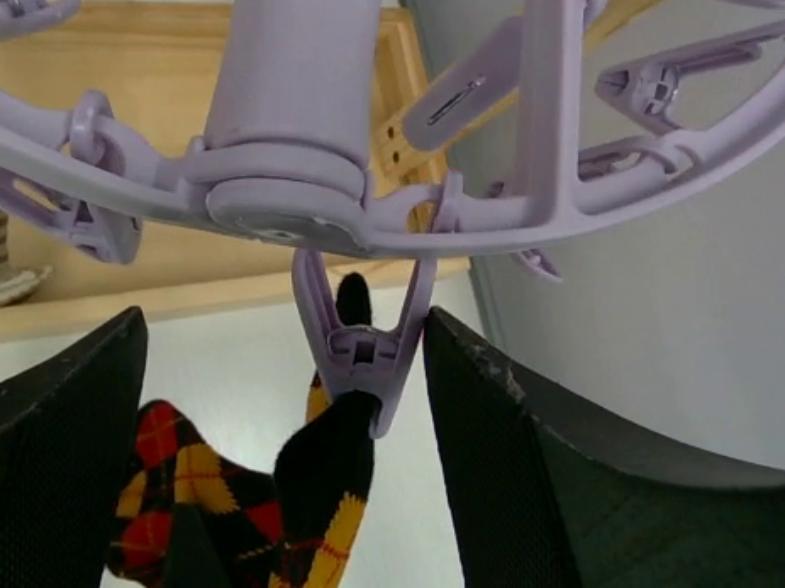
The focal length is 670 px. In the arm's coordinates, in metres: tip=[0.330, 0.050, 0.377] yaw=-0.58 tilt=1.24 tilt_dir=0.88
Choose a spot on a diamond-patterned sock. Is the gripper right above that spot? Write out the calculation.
Diamond-patterned sock: at (299, 510)
Spot straight below the gripper: (281, 317)
Offset right in the picture: about 0.017 m
Offset up in the picture: about -0.043 m
Picture right, in the arm's axes = (cos(yaw), sin(yaw)) = (cos(-0.58), sin(-0.58)) = (0.836, -0.548)
Picture up, in the arm's axes = (-sin(yaw), cos(yaw)) = (0.548, 0.836)
Move = offset right * picture right + offset up * picture up = 0.017 * (0.836, -0.548) + (-0.043) * (0.548, 0.836) = (-0.009, -0.045) m
New position = tip + move = (0.330, 0.050) + (-0.009, -0.045) = (0.321, 0.005) m
Length of the move = sqrt((-0.009)^2 + (-0.045)^2) = 0.046 m
Lined up (within 0.02 m)? 0.046 >= 0.02, so no
